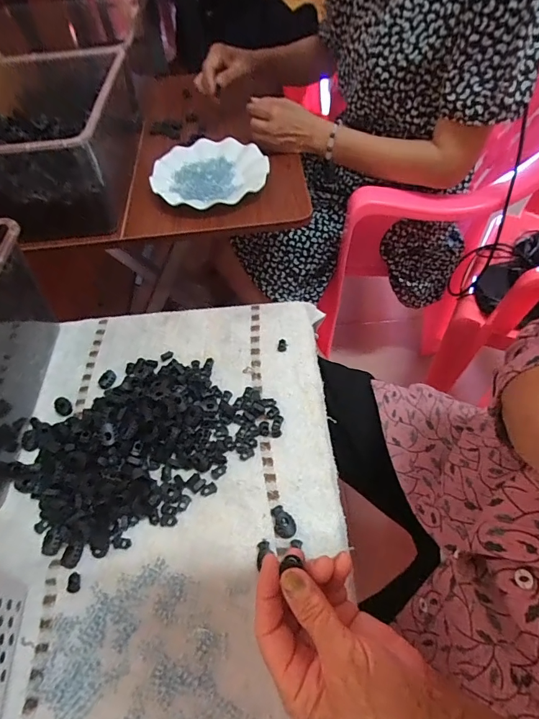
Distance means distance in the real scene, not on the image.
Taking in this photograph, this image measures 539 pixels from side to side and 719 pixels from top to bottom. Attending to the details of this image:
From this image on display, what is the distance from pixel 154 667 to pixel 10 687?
0.366 ft

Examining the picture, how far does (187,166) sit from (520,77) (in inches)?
19.06

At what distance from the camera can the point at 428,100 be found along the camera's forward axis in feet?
1.972

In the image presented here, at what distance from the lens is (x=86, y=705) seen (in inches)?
11.70

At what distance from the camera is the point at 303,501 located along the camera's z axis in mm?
377

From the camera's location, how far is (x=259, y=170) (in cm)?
63.0

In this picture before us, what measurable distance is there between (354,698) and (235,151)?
0.705 meters

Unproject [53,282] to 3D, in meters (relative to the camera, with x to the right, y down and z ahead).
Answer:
(-0.395, -0.142, 0.725)

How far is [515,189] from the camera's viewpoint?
0.662 metres

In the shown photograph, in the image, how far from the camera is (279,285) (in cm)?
82.9

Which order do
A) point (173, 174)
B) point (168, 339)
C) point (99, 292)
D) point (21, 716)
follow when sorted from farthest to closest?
point (99, 292) > point (173, 174) > point (168, 339) > point (21, 716)

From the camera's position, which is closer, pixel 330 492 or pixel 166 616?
pixel 166 616

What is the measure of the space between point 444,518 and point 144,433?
30.8 cm

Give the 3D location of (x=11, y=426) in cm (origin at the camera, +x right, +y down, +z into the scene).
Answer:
(-28.2, 7.4, 43.3)

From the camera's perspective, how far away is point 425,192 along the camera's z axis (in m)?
0.663

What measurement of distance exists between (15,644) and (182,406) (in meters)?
0.235

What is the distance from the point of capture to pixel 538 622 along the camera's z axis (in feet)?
0.890

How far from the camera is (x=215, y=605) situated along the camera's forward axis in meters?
0.330

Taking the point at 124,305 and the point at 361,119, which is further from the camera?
the point at 124,305

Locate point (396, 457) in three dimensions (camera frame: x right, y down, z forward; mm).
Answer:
(151, 117, 470)

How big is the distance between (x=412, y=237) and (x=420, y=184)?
4.39 inches

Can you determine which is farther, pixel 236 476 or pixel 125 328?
pixel 125 328

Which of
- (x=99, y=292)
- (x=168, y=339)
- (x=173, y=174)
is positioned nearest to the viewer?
(x=168, y=339)
